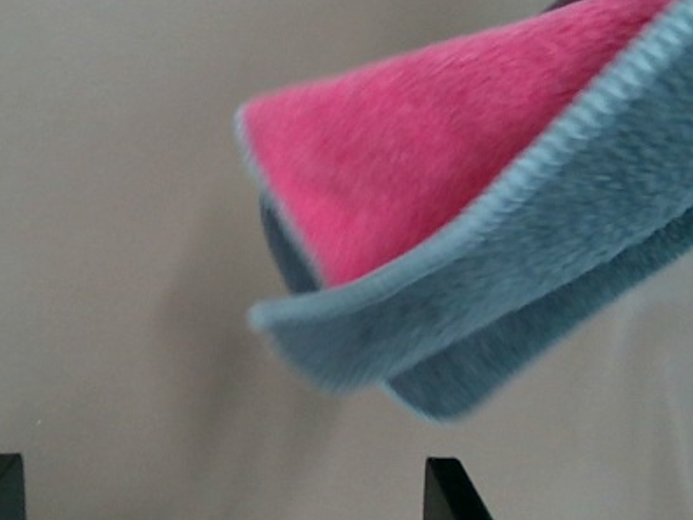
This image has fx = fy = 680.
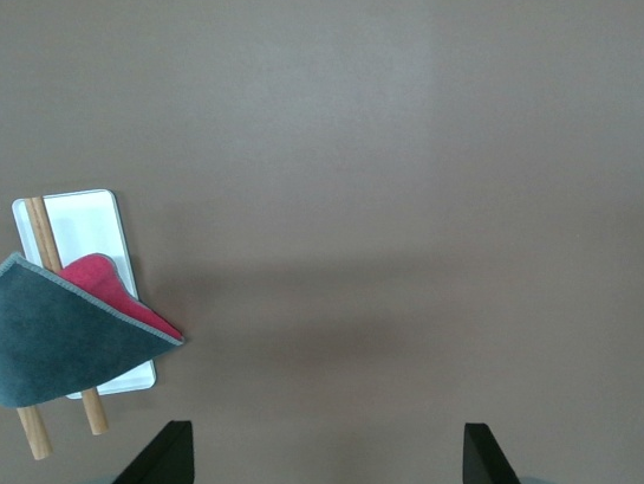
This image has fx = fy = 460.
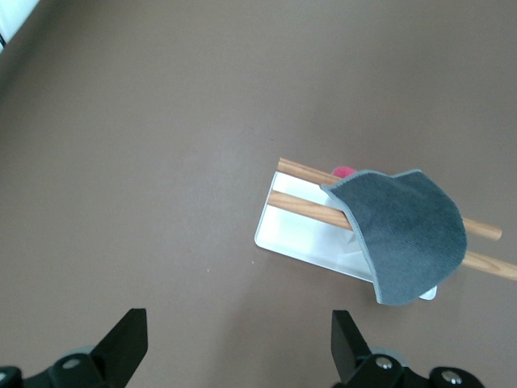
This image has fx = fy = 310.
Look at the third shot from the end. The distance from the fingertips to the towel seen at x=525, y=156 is 4.4 inches.
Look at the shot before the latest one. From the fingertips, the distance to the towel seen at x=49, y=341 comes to 14.5 inches.
